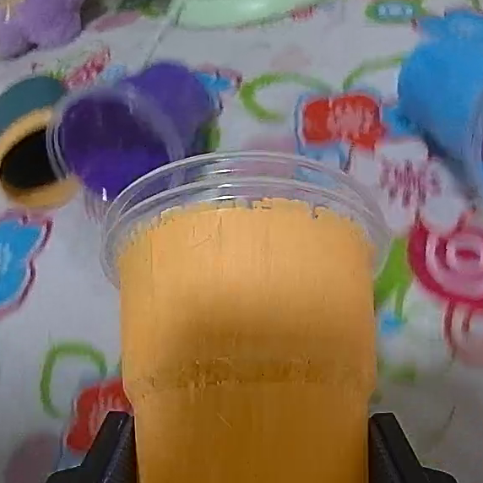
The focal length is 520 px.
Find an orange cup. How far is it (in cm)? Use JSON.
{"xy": [245, 359], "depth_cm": 10.3}
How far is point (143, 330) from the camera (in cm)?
11.3
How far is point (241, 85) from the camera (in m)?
0.343
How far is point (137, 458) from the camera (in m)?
0.111
